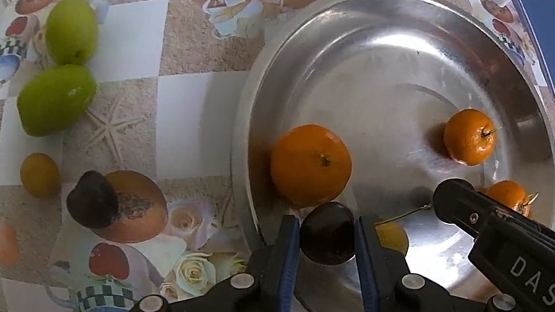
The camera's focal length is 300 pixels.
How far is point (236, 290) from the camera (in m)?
0.075
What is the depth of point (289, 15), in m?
0.192
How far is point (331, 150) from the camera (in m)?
0.143
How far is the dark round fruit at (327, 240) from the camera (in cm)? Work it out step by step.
True size ≈ 2.8 cm
Edge pixels: (327, 202), (327, 265)
Apparent size = 265 - 202 = 63 px
Distance from the camera = focal length · true size / apparent size = 300 · 2.8 / 63 = 13.3 cm
